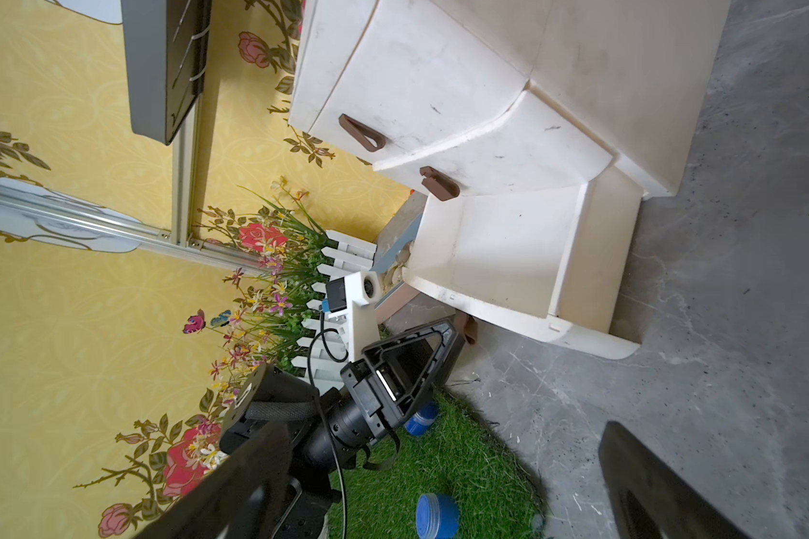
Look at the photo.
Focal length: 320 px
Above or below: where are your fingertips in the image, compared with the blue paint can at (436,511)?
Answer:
In the image, the fingertips are above the blue paint can at (436,511).
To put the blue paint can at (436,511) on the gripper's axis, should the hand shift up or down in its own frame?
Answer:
For pointing at the blue paint can at (436,511), the required vertical shift in the gripper's own frame is down.
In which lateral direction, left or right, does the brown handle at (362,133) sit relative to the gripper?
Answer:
To reach the brown handle at (362,133), the hand has to go left.
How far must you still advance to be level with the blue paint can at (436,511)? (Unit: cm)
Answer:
The approach depth from the fingertips to the blue paint can at (436,511) is about 10.6 cm.
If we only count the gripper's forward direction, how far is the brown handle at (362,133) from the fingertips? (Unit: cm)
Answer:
The fingertips would draw level with the brown handle at (362,133) after a forward move of 19.0 cm.
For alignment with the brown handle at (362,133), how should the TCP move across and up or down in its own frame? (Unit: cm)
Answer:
To center the brown handle at (362,133) on the tool axis, the gripper moves 5.8 cm left and 5.4 cm up.
